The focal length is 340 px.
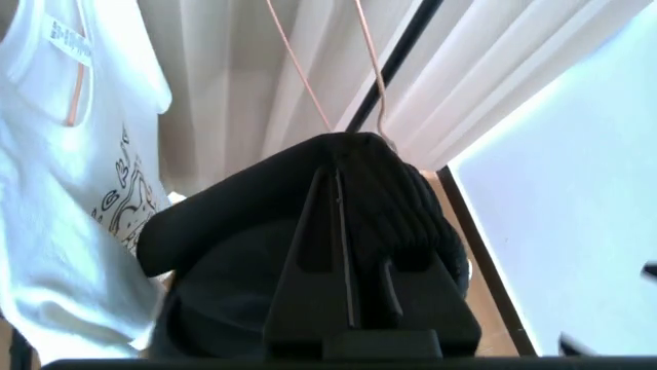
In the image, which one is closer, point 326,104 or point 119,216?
point 119,216

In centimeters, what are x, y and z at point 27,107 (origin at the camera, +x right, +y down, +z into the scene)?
(-24.9, -6.5, 27.0)

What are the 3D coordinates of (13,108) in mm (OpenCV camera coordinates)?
(-248, -61, 258)

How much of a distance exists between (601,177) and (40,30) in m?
1.373

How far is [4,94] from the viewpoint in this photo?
248mm

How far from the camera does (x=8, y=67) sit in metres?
0.249

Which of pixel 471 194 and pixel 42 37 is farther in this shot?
pixel 471 194

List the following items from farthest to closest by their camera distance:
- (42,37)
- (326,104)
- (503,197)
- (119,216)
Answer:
(503,197), (326,104), (119,216), (42,37)

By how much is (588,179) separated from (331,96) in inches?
35.47

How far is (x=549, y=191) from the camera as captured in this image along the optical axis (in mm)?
1189

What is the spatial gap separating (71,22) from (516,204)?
1.426 m

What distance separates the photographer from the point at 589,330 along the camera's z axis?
44.10 inches

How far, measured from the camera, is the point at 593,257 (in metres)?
1.083

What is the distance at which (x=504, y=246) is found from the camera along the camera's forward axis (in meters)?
1.364

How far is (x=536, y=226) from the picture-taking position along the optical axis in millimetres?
1240

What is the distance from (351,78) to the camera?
86.0 cm

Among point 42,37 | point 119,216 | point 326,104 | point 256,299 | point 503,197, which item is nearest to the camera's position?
point 256,299

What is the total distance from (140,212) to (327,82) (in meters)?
0.550

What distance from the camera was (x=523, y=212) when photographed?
1.284 metres

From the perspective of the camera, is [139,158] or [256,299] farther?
[139,158]

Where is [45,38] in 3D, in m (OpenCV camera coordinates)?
(-0.240, -0.125, 0.278)

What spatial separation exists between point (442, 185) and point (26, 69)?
1.612 meters

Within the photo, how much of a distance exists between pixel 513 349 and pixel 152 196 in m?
1.555
